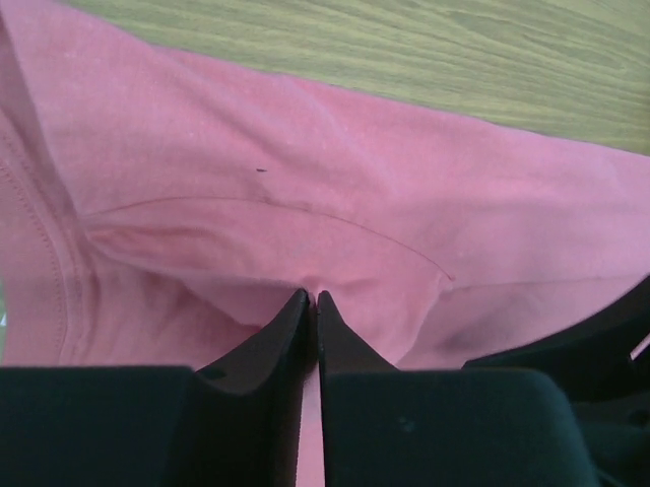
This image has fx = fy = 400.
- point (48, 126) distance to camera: 0.16 m
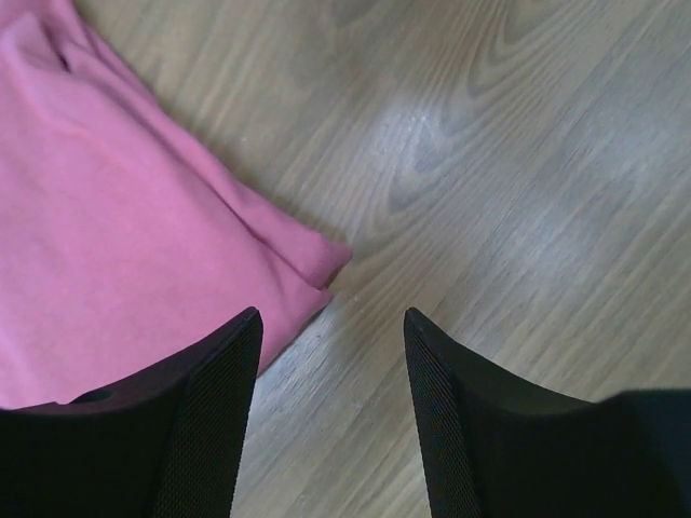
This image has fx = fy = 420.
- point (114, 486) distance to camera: 0.06 m
